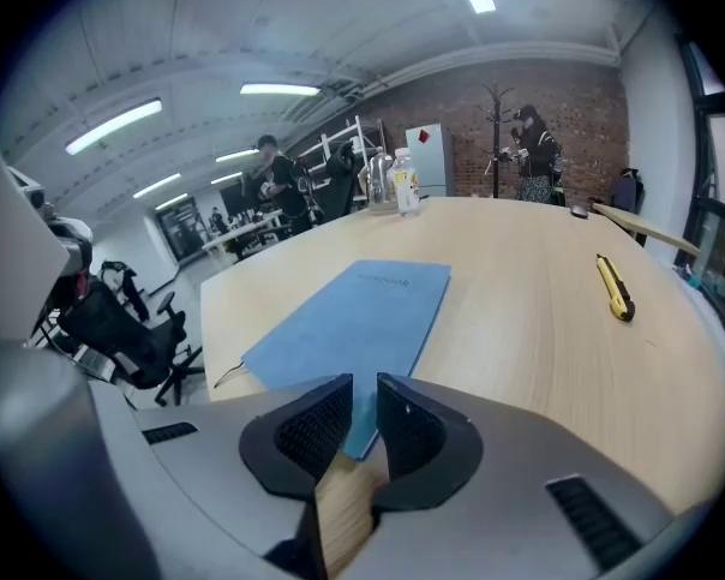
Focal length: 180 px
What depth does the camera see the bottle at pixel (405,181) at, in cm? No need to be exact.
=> 45
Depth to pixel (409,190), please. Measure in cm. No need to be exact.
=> 46
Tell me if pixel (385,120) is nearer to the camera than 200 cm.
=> no
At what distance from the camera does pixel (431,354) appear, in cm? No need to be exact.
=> 13
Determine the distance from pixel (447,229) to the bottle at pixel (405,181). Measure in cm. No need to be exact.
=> 20
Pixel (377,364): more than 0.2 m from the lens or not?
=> no
